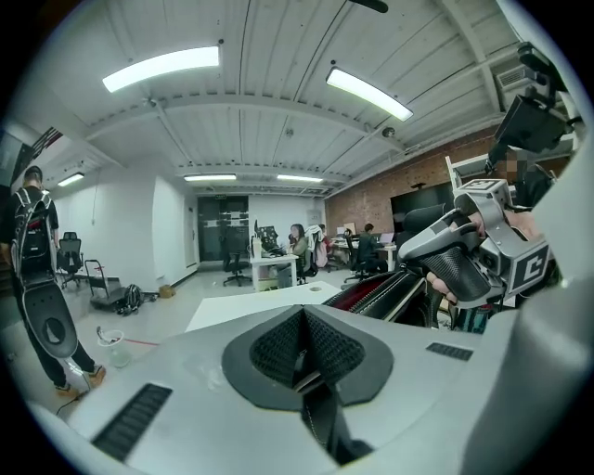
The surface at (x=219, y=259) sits 4.11 meters from the camera.
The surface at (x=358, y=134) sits 2.18 meters from the camera.
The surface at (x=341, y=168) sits 3.55 meters from the camera.
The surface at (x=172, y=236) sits 2.56 meters from the camera.
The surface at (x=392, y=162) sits 2.60 meters from the camera.
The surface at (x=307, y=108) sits 1.53 meters from the camera.
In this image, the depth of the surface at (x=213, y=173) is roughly 2.87 meters.
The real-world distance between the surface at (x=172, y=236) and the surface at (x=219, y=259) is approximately 1.75 meters.
